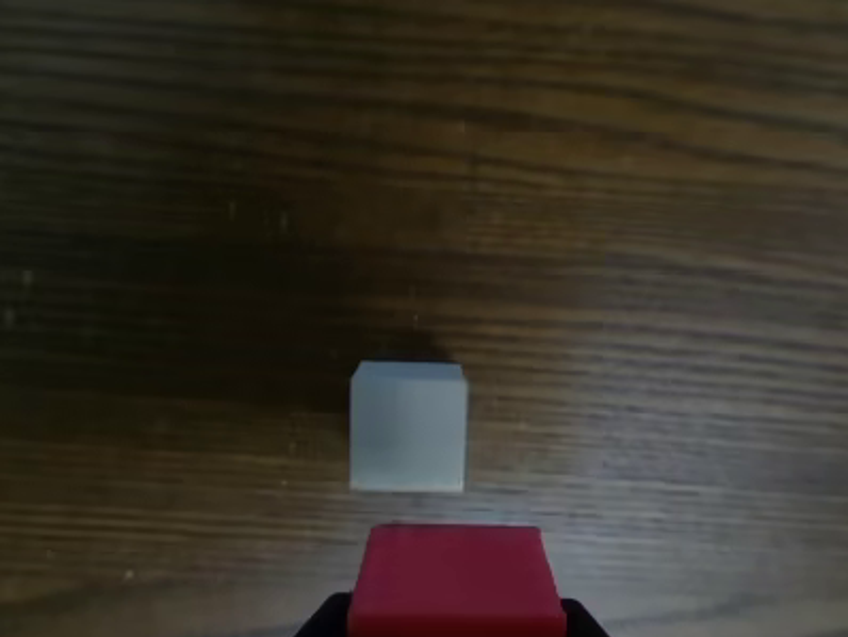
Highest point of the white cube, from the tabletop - 1.2 inches.
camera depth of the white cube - 6.0 inches.
